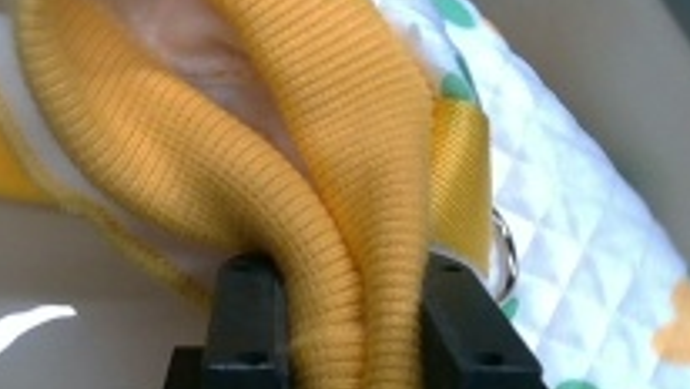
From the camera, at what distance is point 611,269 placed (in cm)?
14.6

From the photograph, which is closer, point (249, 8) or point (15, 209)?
point (249, 8)

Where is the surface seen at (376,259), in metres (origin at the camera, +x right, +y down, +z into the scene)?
(0.004, 0.009, 0.095)

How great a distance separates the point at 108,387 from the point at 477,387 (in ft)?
0.402

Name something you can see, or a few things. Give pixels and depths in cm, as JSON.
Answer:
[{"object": "garment", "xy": [346, 182], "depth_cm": 10.0}]

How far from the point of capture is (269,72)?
0.100 meters

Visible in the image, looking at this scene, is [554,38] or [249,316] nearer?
[249,316]

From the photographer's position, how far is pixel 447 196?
115 mm

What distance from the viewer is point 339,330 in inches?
3.60

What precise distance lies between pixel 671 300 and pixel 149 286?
121 mm

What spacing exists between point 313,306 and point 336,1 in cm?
4.2

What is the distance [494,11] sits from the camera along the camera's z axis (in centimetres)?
20.7

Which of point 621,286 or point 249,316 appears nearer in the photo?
point 249,316

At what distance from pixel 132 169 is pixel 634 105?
0.118 meters

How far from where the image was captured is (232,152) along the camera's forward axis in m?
0.098

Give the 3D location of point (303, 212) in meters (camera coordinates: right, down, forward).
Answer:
(-0.006, 0.003, 0.097)

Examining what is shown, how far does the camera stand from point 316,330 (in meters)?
0.092

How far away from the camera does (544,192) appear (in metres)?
0.153
